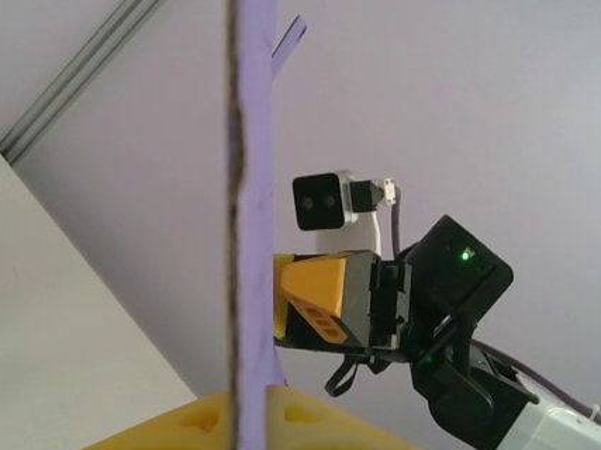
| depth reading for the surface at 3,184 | 741 millimetres |
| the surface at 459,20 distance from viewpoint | 706 millimetres |
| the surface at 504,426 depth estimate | 404 millimetres |
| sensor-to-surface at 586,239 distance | 712 millimetres |
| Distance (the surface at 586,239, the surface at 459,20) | 313 millimetres |
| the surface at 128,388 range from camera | 665 millimetres |
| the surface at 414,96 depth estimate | 725 millimetres |
